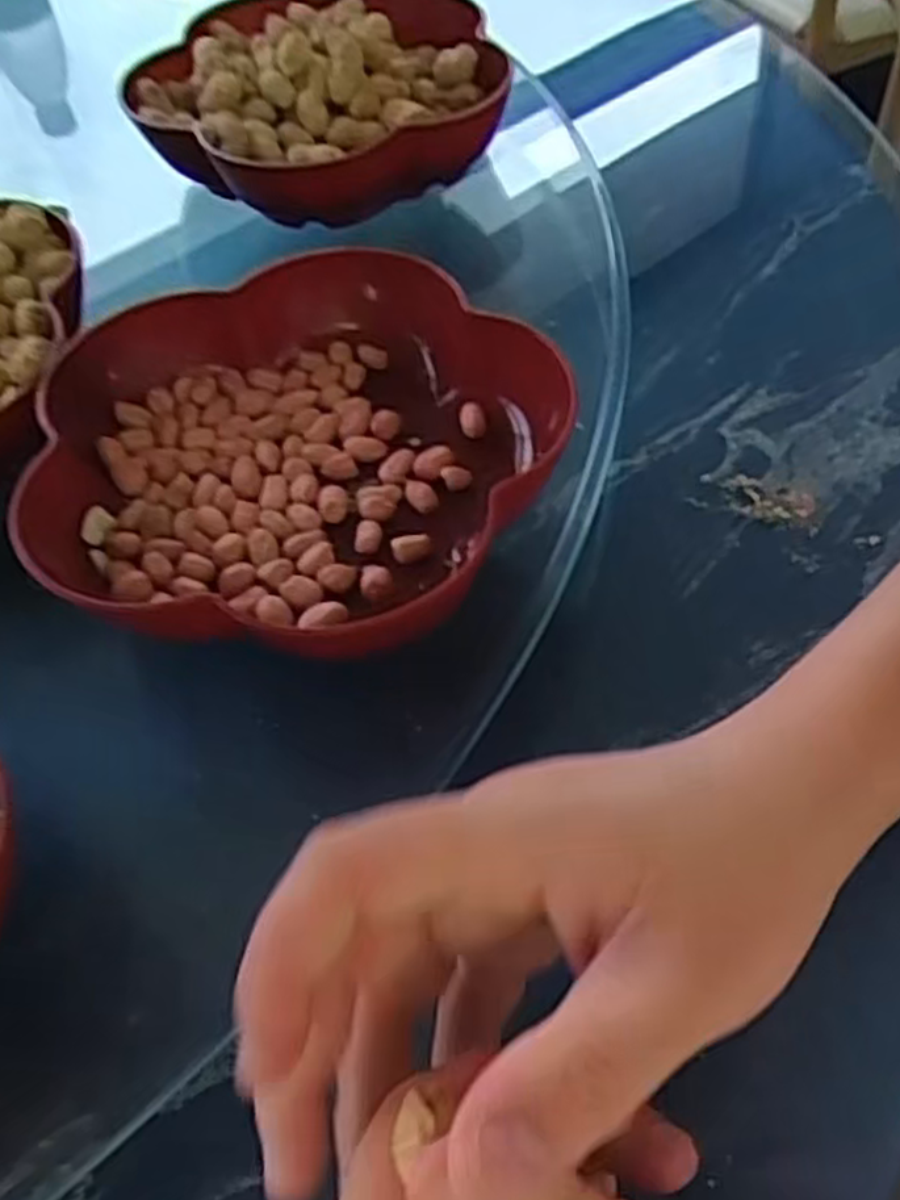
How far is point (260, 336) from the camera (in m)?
0.33
